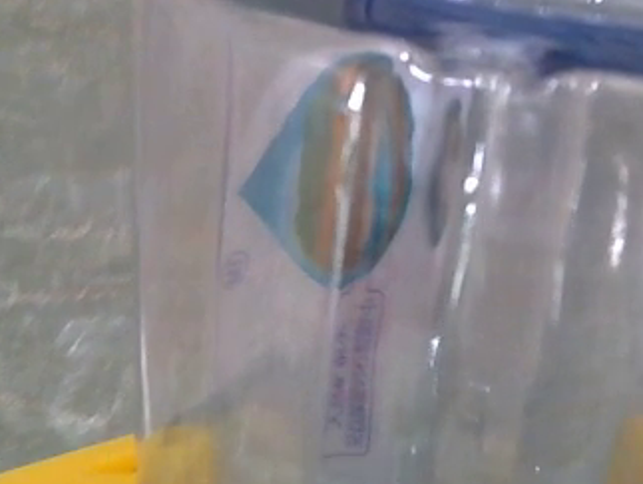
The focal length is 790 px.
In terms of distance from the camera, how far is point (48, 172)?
0.292m

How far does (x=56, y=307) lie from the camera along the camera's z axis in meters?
0.282

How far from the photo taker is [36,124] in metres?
0.297

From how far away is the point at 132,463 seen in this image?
3.25 inches

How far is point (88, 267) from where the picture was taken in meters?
0.282

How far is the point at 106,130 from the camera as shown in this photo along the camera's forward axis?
29.0cm

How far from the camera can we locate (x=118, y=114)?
0.290 meters

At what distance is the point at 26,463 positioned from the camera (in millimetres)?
274

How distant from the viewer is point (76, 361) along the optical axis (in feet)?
0.907

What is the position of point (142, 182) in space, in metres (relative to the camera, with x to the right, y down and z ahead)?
(-0.062, -0.021, 0.279)
